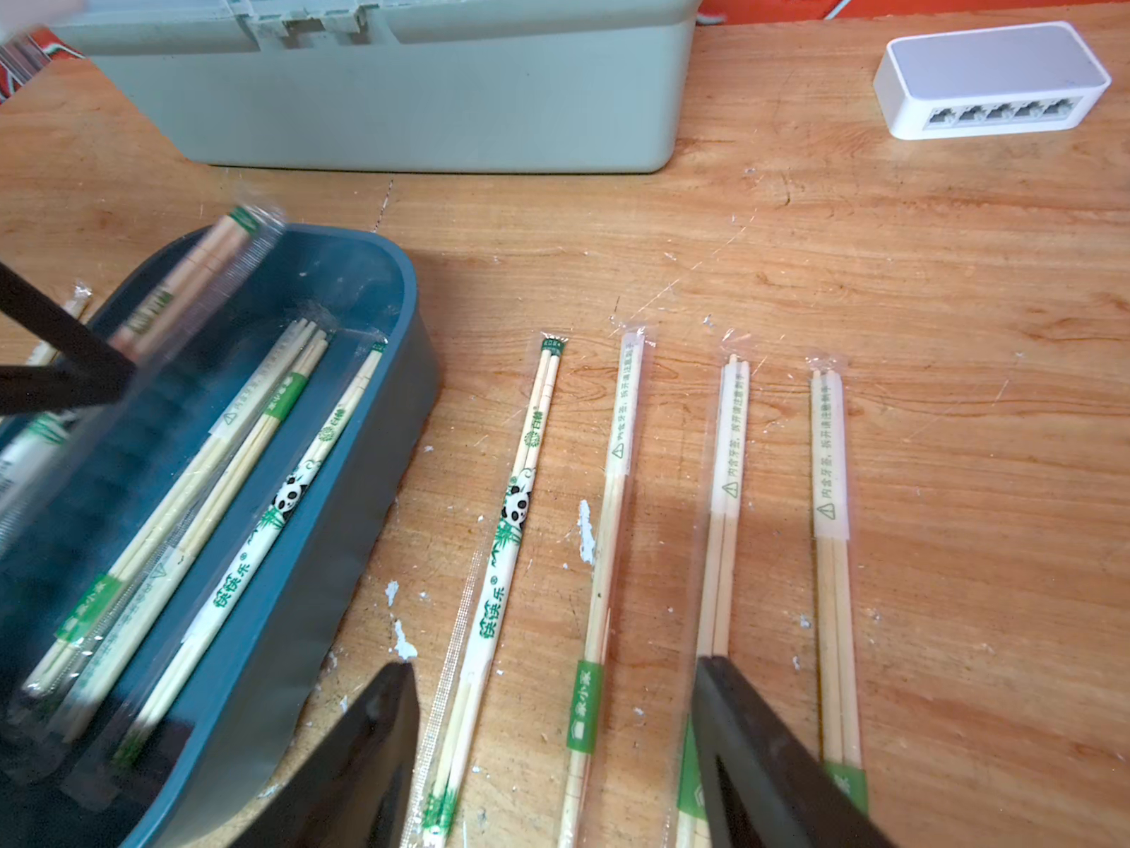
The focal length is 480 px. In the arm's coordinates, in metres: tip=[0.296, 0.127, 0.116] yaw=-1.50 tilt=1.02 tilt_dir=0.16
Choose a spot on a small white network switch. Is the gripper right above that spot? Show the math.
Small white network switch: at (991, 74)
Spot straight below the gripper: (592, 704)
Offset right in the image ≈ 0.252 m
Offset up in the image ≈ 0.307 m
Image right, in the arm's axes = (cos(yaw), sin(yaw)) = (cos(-1.50), sin(-1.50)) = (0.071, -0.997)
Image up, in the arm's axes = (-sin(yaw), cos(yaw)) = (0.997, 0.071)
Move = offset right * image right + offset up * image up = 0.252 * (0.071, -0.997) + 0.307 * (0.997, 0.071) = (0.324, -0.229) m
Goal = tip + move = (0.296, 0.127) + (0.324, -0.229) = (0.620, -0.102) m
Distance to move = sqrt(0.324^2 + (-0.229)^2) = 0.397 m
Lined up (within 0.02 m)? 0.397 >= 0.02, so no
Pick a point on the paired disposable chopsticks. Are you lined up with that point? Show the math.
Paired disposable chopsticks: at (513, 513)
Spot straight below the gripper: (592, 704)
Offset right in the image ≈ -0.034 m
Offset up in the image ≈ 0.072 m
Image right, in the arm's axes = (cos(yaw), sin(yaw)) = (cos(-1.50), sin(-1.50)) = (0.071, -0.997)
Image up, in the arm's axes = (-sin(yaw), cos(yaw)) = (0.997, 0.071)
Move = offset right * image right + offset up * image up = -0.034 * (0.071, -0.997) + 0.072 * (0.997, 0.071) = (0.069, 0.039) m
Goal = tip + move = (0.296, 0.127) + (0.069, 0.039) = (0.365, 0.166) m
Distance to move = sqrt(0.069^2 + 0.039^2) = 0.079 m
Lined up (within 0.02 m)? 0.079 >= 0.02, so no
